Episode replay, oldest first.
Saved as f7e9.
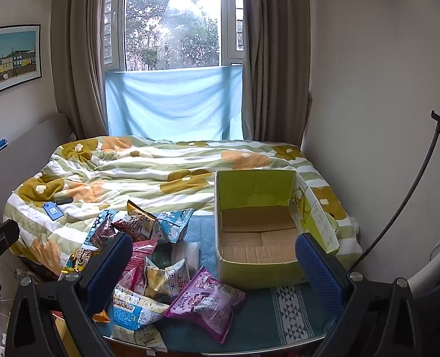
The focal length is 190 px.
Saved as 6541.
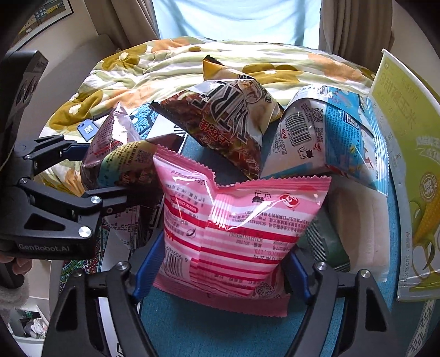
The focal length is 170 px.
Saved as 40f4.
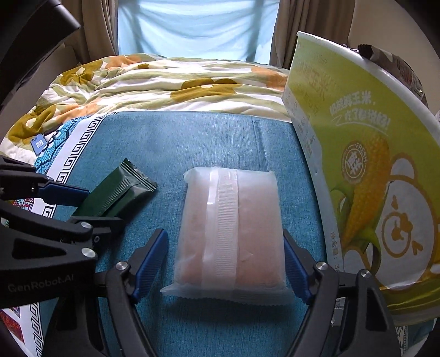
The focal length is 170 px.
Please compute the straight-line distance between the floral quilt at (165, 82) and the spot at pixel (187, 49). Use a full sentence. Measured point to point, the floral quilt at (165, 82) and the spot at pixel (187, 49) are 65.9 centimetres apart.
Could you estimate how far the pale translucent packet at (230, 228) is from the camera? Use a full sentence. The estimated depth of the pale translucent packet at (230, 228) from the camera is 8.9 centimetres.
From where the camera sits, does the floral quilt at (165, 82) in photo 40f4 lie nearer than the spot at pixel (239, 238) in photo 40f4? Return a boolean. False
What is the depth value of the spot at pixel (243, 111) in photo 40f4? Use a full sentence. The z-distance from the camera to the spot at pixel (243, 111) in photo 40f4 is 46.7 centimetres.
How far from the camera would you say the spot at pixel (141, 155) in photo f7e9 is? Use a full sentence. From where the picture was taken, the spot at pixel (141, 155) in photo f7e9 is about 116.9 centimetres away.
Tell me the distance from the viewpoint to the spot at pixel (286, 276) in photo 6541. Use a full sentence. Looking through the camera, the spot at pixel (286, 276) in photo 6541 is about 8.8 centimetres away.
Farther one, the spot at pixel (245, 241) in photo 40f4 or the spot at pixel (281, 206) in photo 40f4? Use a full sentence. Of the two, the spot at pixel (245, 241) in photo 40f4 and the spot at pixel (281, 206) in photo 40f4, the farther is the spot at pixel (281, 206) in photo 40f4.
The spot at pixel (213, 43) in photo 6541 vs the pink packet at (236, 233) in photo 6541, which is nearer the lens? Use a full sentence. Comparing how far the spot at pixel (213, 43) in photo 6541 and the pink packet at (236, 233) in photo 6541 are from the camera, the nearer is the pink packet at (236, 233) in photo 6541.
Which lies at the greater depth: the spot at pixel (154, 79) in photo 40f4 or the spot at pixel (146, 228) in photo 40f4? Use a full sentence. Ranking the spot at pixel (154, 79) in photo 40f4 and the spot at pixel (146, 228) in photo 40f4 by depth, the farther comes out as the spot at pixel (154, 79) in photo 40f4.
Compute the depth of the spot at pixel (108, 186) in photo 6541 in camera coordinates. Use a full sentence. Seen from the camera, the spot at pixel (108, 186) in photo 6541 lies at a depth of 10.2 centimetres.
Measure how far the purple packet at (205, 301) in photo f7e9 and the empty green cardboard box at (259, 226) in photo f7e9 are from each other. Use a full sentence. Measured point to point, the purple packet at (205, 301) in photo f7e9 and the empty green cardboard box at (259, 226) in photo f7e9 are 28.6 centimetres apart.
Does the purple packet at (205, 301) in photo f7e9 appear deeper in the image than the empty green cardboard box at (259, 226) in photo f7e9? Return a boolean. False
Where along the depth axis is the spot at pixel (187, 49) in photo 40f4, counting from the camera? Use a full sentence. Along the camera's viewing axis, the spot at pixel (187, 49) in photo 40f4 is 90.7 centimetres out.
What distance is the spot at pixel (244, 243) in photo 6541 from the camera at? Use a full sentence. The distance from the camera to the spot at pixel (244, 243) in photo 6541 is 7.7 centimetres.
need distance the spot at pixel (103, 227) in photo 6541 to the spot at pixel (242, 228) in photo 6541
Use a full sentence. The segment joining the spot at pixel (103, 227) in photo 6541 and the spot at pixel (242, 228) in photo 6541 has a length of 16.6 centimetres.
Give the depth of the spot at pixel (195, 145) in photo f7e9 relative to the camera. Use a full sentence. The spot at pixel (195, 145) in photo f7e9 has a depth from the camera of 134.2 centimetres.
